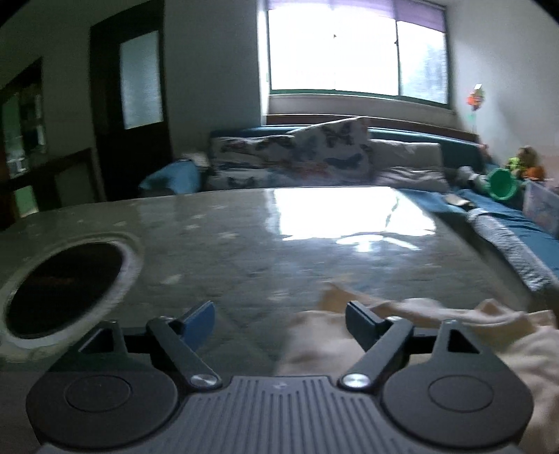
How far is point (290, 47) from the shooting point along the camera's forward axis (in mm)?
2137

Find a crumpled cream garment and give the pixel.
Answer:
[454,314]

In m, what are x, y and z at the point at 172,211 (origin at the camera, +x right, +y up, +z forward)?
(-0.212, 0.058, 0.468)

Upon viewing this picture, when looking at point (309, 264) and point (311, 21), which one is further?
point (311, 21)

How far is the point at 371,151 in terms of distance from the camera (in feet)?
5.57

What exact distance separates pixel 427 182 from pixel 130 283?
1.79 meters

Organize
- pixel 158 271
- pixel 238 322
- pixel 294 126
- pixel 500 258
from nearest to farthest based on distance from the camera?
pixel 238 322, pixel 158 271, pixel 500 258, pixel 294 126

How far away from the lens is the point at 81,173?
203.9 centimetres

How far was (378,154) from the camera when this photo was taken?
66.75 inches

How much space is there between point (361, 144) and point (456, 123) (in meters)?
1.65

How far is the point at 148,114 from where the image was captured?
7.062 ft

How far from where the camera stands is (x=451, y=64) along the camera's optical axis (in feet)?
6.45

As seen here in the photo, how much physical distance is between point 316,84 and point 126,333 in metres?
2.84

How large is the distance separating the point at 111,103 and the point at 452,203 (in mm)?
3120

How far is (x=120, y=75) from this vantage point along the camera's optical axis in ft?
6.10

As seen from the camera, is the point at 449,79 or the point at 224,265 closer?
the point at 224,265

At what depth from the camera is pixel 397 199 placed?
1.584ft

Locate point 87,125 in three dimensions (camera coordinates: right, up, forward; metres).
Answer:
(-1.940, 1.165, 1.843)
